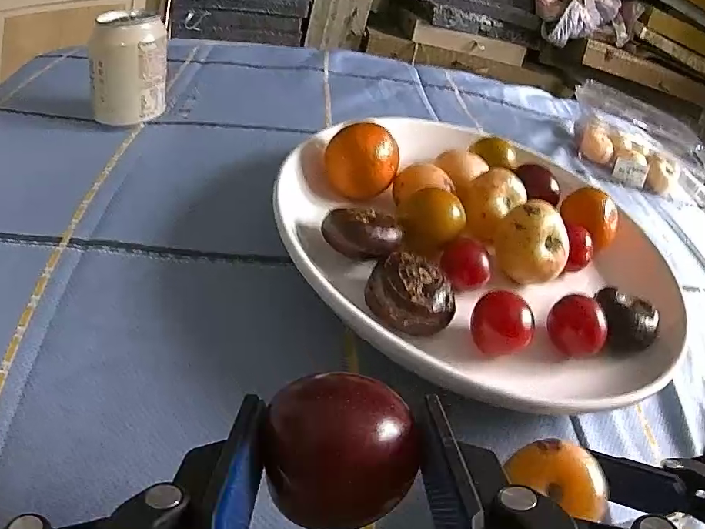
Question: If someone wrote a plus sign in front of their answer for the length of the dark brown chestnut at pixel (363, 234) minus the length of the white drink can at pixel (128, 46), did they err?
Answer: yes

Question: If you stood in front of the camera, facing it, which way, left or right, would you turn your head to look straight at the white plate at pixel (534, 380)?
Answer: left

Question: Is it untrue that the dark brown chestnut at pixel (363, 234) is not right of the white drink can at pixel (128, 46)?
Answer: yes

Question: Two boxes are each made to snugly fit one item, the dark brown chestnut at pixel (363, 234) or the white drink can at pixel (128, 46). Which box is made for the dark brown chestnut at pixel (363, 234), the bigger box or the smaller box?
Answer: the smaller box

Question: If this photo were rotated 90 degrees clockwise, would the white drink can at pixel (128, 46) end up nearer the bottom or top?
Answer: top

